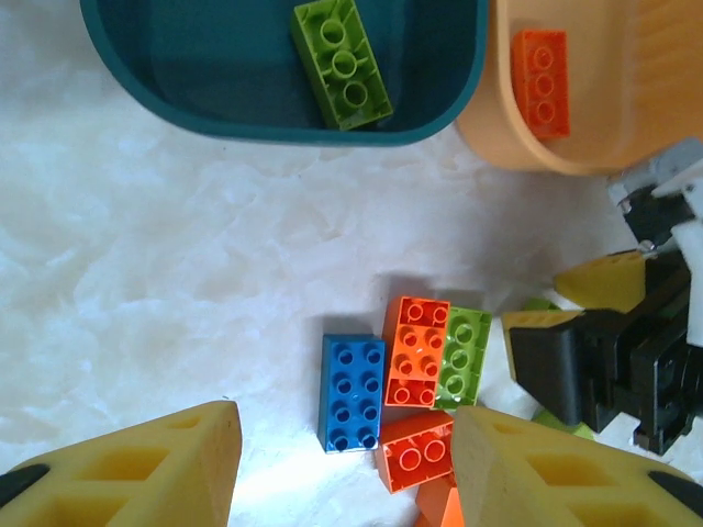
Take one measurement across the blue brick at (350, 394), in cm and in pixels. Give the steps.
Physical span ≈ 6.3 cm
Edge pixels: (348, 450), (354, 335)
Apparent span = √((354 - 348)² + (450 - 335)²) = 115 px
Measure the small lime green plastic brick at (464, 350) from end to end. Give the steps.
Physical span ≈ 6.2 cm
Edge pixels: (455, 408), (471, 310)
Apparent span = √((471 - 455)² + (408 - 310)²) = 99 px
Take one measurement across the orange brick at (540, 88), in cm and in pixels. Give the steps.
Physical span ≈ 6.6 cm
Edge pixels: (538, 30), (542, 139)
Apparent span = √((542 - 538)² + (139 - 30)²) = 109 px
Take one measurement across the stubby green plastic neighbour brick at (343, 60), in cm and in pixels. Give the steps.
Physical span ≈ 3.6 cm
Edge pixels: (307, 74), (372, 50)
Apparent span = √((372 - 307)² + (74 - 50)²) = 69 px
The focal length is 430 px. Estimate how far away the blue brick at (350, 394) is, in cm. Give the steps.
Depth = focal length × physical span / apparent span = 430 × 6.3 / 115 = 23.6 cm
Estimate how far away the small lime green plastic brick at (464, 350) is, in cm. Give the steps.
Depth = focal length × physical span / apparent span = 430 × 6.2 / 99 = 26.9 cm
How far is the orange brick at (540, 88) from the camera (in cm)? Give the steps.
Depth = focal length × physical span / apparent span = 430 × 6.6 / 109 = 26.0 cm
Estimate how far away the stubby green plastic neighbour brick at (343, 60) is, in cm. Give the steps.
Depth = focal length × physical span / apparent span = 430 × 3.6 / 69 = 22.4 cm
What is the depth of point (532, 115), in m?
0.266
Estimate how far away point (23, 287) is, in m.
0.209
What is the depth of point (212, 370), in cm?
23.7
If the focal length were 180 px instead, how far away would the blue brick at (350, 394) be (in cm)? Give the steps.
Depth = focal length × physical span / apparent span = 180 × 6.3 / 115 = 9.9 cm
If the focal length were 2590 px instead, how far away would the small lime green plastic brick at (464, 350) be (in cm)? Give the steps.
Depth = focal length × physical span / apparent span = 2590 × 6.2 / 99 = 162.2 cm
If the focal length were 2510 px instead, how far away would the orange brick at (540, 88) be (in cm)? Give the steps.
Depth = focal length × physical span / apparent span = 2510 × 6.6 / 109 = 152.0 cm
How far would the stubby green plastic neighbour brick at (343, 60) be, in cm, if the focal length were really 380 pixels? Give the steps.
Depth = focal length × physical span / apparent span = 380 × 3.6 / 69 = 19.8 cm
